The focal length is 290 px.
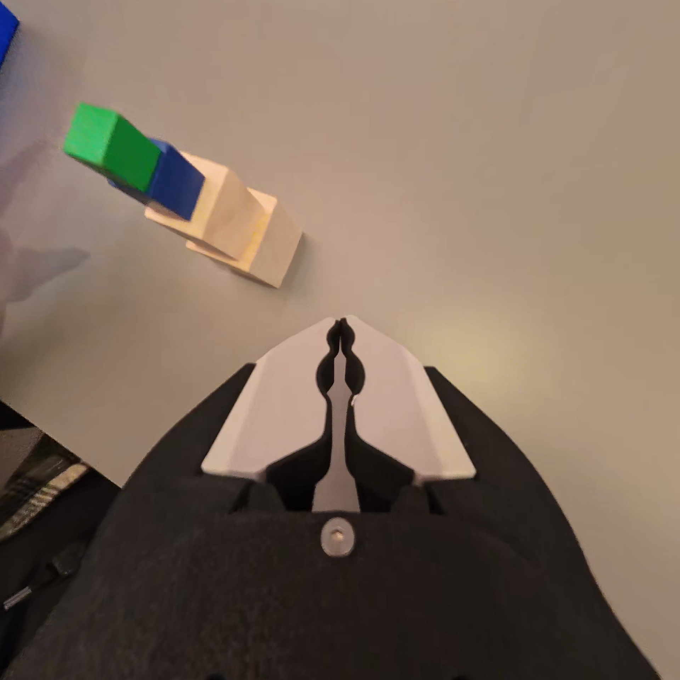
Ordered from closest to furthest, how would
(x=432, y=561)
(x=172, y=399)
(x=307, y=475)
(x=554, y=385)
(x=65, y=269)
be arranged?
(x=432, y=561) → (x=307, y=475) → (x=554, y=385) → (x=172, y=399) → (x=65, y=269)

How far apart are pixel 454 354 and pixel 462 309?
0.108 ft

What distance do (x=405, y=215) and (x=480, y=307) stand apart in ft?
0.286

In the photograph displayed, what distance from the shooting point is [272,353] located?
100mm

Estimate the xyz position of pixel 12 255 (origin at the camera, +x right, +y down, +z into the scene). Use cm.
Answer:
(-33.5, -8.6, 29.2)

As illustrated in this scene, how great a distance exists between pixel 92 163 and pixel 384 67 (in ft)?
0.741

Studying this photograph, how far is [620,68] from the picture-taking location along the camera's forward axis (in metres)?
0.190

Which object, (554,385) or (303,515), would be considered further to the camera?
(554,385)

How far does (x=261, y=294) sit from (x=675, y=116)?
303mm

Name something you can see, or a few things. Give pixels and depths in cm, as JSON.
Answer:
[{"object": "green cube", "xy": [110, 141], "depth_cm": 10.5}, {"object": "large cube", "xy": [274, 243], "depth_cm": 19.8}]

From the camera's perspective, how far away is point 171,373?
0.249m

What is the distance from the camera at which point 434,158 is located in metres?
0.212

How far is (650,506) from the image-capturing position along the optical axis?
6.91 inches

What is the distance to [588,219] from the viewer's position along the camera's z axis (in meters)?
0.190

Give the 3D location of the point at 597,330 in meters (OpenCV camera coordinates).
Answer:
(0.168, -0.006, 0.186)

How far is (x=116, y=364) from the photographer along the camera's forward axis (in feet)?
0.854

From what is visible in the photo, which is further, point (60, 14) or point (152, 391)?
point (60, 14)

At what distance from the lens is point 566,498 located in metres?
0.185
